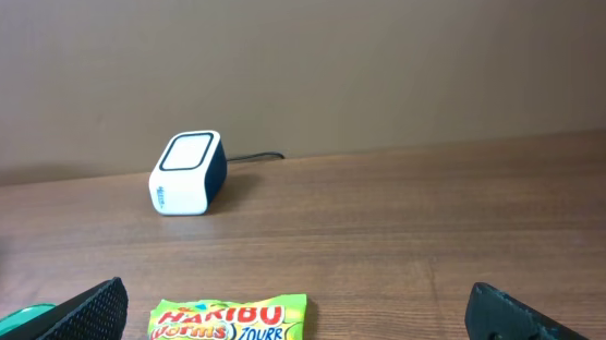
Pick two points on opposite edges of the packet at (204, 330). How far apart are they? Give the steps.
Actual span ≈ 12.6 cm
Edge pixels: (148, 330), (302, 330)
Span in the image = 302 − 148 = 154 px
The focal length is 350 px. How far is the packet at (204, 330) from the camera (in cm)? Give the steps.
Distance = focal length × actual span ÷ span in the image = 350 × 12.6 ÷ 154 = 28.6 cm
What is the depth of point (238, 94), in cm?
60.4
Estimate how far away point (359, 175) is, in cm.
54.8
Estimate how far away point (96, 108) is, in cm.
64.6
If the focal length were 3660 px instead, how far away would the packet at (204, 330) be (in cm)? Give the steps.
Distance = focal length × actual span ÷ span in the image = 3660 × 12.6 ÷ 154 = 299.5 cm
